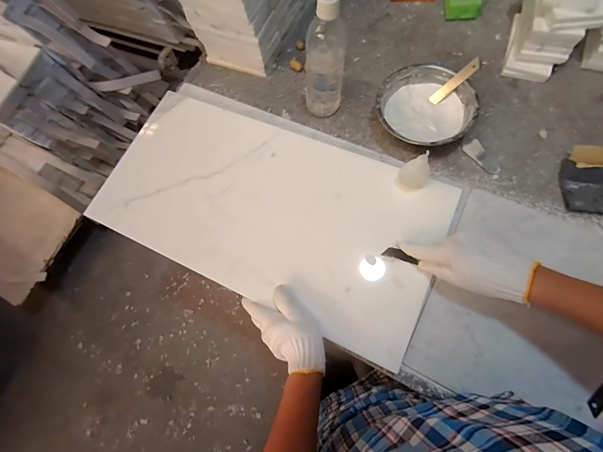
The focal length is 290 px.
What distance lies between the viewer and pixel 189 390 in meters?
1.188

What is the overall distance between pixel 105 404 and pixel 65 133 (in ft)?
3.694

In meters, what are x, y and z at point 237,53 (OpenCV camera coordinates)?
(-0.132, -0.359, 0.594)

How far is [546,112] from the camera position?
0.522 m

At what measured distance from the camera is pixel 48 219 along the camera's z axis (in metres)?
1.335

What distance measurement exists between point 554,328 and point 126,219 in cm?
69.3

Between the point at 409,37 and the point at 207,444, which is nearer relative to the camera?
the point at 409,37

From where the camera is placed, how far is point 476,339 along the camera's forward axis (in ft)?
1.348

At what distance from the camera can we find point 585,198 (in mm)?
457

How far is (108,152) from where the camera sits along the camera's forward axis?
4.347 feet

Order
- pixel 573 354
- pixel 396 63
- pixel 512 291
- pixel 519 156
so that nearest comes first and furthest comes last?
pixel 512 291, pixel 573 354, pixel 519 156, pixel 396 63

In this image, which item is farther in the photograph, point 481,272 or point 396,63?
point 396,63

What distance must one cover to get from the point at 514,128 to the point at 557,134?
0.071 metres

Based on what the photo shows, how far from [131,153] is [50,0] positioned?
0.924 m

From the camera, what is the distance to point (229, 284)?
0.466 metres

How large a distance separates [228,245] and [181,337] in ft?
3.183

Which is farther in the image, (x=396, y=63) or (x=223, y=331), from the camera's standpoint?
(x=223, y=331)

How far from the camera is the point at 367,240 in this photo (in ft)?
1.515

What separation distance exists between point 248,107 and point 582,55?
651 millimetres

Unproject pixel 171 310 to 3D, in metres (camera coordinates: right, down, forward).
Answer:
(-0.593, 0.386, 1.304)

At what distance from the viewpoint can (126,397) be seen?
3.924 ft

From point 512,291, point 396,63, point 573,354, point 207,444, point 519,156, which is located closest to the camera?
point 512,291

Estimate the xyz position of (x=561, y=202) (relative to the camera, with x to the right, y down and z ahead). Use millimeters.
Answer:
(418, -38, 459)
